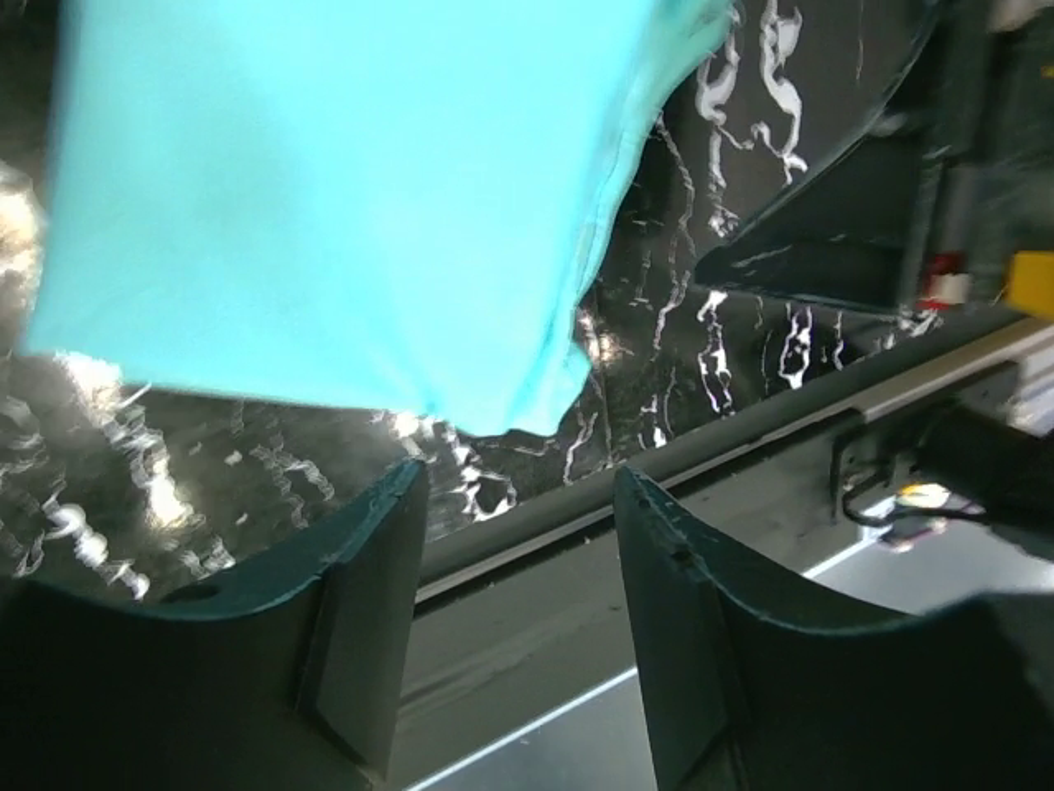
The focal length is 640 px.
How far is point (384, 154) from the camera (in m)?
0.229
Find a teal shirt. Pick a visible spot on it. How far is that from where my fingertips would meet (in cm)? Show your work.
Where the fingertips would meet: at (521, 485), depth: about 14.9 cm
Teal shirt: at (346, 182), depth: about 22.6 cm
Ahead = object depth - fingertip depth = 22.6 - 14.9 = 7.7 cm
Right of the fingertips: about -6.3 cm
Down from the fingertips: about -9.7 cm
Distance = sqrt(ahead^2 + right^2 + down^2) = sqrt(7.7^2 + (-6.3)^2 + (-9.7)^2) = 13.9 cm
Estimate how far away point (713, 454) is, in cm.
40.2
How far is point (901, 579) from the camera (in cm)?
56.1
